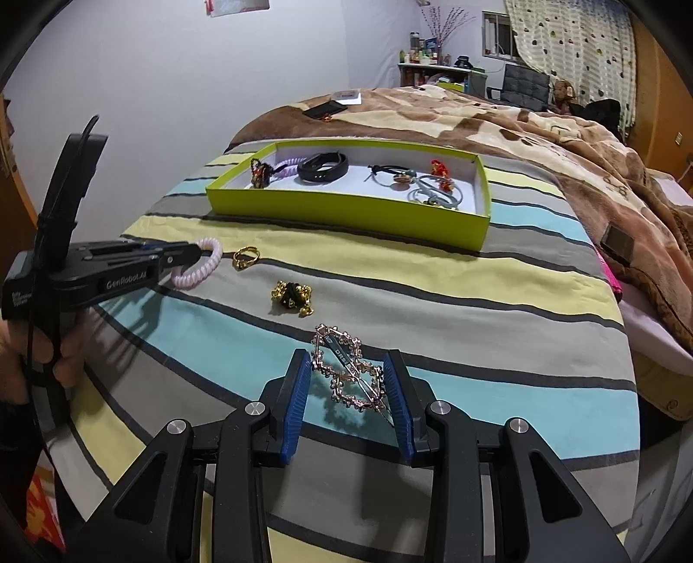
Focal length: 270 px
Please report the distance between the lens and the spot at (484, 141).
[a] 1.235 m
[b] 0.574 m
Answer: b
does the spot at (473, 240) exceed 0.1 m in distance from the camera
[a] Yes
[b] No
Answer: a
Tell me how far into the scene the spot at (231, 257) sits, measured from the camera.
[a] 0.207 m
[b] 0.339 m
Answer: a
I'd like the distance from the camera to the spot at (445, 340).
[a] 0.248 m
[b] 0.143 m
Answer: b
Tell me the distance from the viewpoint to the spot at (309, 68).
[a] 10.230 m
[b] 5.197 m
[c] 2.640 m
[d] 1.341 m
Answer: d
